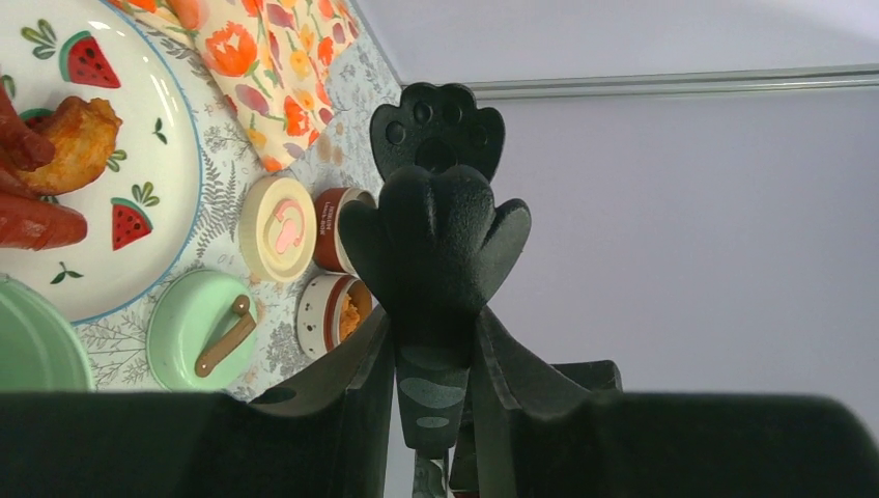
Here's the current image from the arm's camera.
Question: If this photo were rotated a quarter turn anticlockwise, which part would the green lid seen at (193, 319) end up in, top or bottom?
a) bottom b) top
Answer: a) bottom

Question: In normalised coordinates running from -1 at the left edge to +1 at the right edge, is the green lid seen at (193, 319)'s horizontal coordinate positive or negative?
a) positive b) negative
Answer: b) negative

